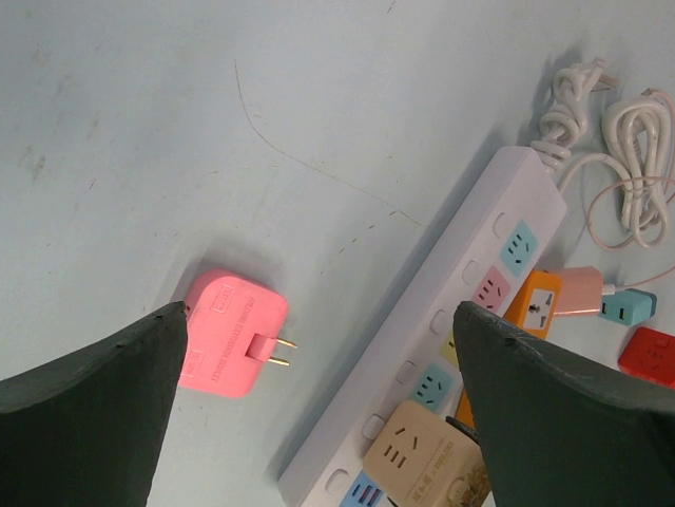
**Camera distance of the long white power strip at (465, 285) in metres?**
0.322

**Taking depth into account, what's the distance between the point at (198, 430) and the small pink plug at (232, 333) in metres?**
0.069

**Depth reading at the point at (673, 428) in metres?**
0.055

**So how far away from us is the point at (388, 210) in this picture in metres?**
0.309

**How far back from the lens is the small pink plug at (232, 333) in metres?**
0.246

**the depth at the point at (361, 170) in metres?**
0.289

